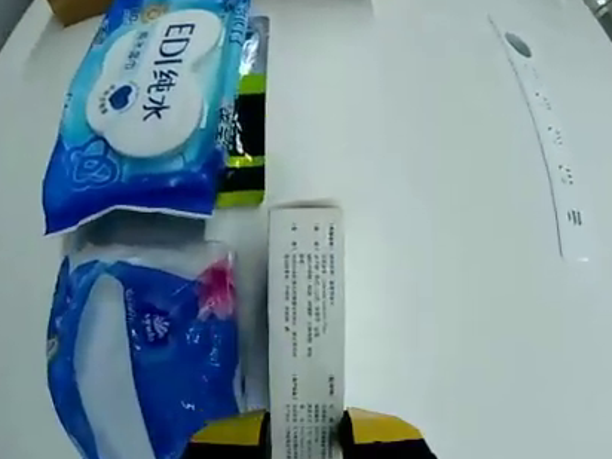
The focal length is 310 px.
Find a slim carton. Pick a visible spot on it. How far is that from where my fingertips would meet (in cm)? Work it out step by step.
Where the fingertips would meet: pixel (332, 403), depth ≈ 12.8 cm
Slim carton: pixel (306, 346), depth ≈ 10.9 cm
Ahead = object depth − fingertip depth = 10.9 − 12.8 = -1.9 cm
Right of the fingertips ≈ -1.1 cm
Down from the fingertips ≈ -3.0 cm
Straight-line distance = √(ahead² + right² + down²) = √((-1.9)² + (-1.1)² + (-3.0)²) = 3.7 cm
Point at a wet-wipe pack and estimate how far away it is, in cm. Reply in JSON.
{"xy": [144, 103], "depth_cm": 13.1}
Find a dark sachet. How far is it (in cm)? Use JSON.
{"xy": [245, 125], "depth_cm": 17.2}
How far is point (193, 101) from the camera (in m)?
0.135
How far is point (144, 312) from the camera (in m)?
0.111
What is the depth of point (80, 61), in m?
0.162
